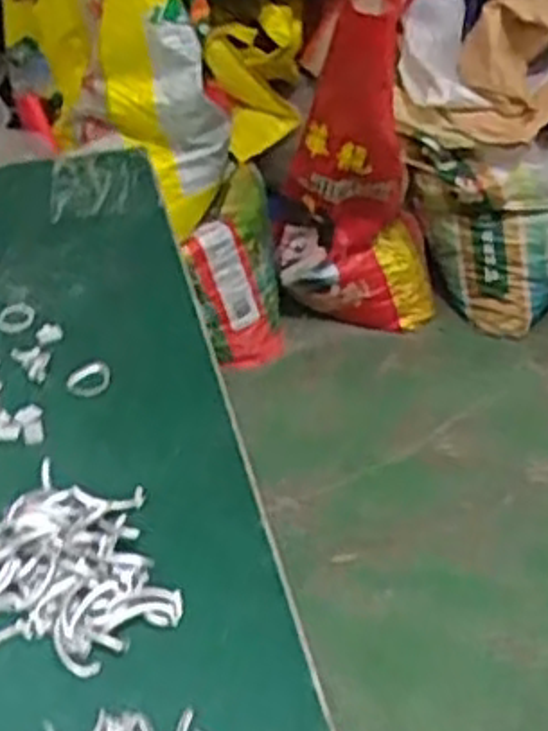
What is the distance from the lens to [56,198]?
650mm

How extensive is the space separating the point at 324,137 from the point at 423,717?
32.63 inches

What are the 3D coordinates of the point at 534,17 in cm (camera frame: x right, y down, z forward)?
(43.3, -57.9, 171.0)

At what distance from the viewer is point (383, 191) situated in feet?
5.21

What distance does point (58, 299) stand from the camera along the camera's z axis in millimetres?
558

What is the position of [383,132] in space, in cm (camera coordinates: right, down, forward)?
(16.0, -34.2, 150.7)

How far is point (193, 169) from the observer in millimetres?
1536

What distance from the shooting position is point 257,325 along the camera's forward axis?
1.76 m

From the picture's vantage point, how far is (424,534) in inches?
56.30

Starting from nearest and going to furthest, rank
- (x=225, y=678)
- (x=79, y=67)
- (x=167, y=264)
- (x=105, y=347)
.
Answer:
(x=225, y=678) → (x=105, y=347) → (x=167, y=264) → (x=79, y=67)

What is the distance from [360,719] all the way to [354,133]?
82.2 centimetres

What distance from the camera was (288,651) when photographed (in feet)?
1.27

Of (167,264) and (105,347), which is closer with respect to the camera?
(105,347)

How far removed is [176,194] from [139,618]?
1219 millimetres

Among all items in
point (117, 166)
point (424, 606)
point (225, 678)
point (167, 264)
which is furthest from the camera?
point (424, 606)

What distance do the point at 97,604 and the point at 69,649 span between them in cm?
2.1

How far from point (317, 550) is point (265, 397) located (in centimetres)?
30.3

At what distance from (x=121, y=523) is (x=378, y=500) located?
3.484 ft

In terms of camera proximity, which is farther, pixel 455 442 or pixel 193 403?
pixel 455 442

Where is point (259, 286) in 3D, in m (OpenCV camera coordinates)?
(-0.023, -0.129, 1.685)

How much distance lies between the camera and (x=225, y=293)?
1650mm

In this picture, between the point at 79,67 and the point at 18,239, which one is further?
the point at 79,67

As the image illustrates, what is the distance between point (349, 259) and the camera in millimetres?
1735
